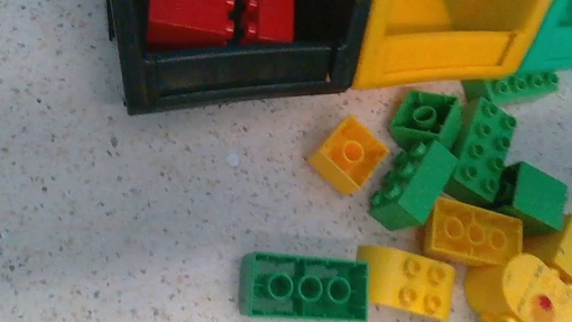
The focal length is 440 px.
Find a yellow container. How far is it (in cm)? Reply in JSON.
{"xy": [463, 9], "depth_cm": 29.3}
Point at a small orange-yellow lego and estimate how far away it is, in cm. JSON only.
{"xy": [348, 153], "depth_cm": 24.9}
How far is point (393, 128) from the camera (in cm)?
26.7
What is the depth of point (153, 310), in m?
0.218
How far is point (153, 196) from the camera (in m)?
0.227
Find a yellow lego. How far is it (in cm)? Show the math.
Position in the image: (407, 281)
Edge pixels: (398, 308), (410, 252)
Size in the image = sqrt((410 - 398)^2 + (308 - 252)^2) = 57 px
True size: about 3.2 cm
Depth = focal length * true size / size in the image = 440 * 3.2 / 57 = 24.7 cm
